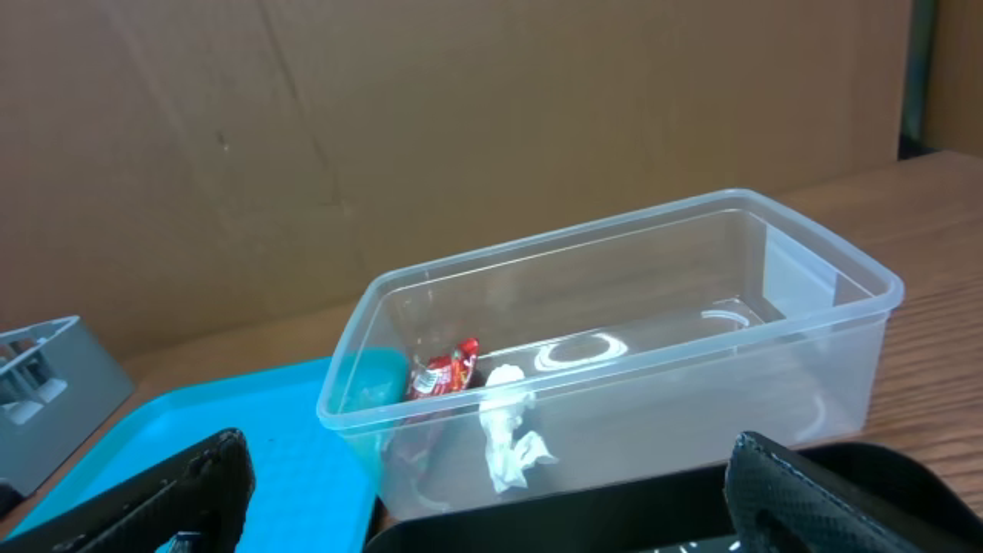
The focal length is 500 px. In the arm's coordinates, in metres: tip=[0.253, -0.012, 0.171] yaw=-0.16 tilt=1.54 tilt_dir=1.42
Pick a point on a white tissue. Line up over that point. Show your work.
White tissue: at (510, 455)
Where the gripper would land: below the image
Gap right in the image ~ -0.025 m
Gap up in the image ~ 0.141 m
Image right, in the arm's axes = (cos(yaw), sin(yaw)) = (cos(-0.16), sin(-0.16)) = (0.987, -0.159)
Image up, in the arm's axes = (-sin(yaw), cos(yaw)) = (0.159, 0.987)
Move = gap right * image right + gap up * image up = -0.025 * (0.987, -0.159) + 0.141 * (0.159, 0.987) = (-0.002, 0.143) m
Goal = tip + move = (0.253, -0.012) + (-0.002, 0.143) = (0.251, 0.131) m
Distance to move = sqrt((-0.002)**2 + 0.143**2) = 0.143 m
Lined up before moving (within 0.02 m)? 0.143 >= 0.02, so no
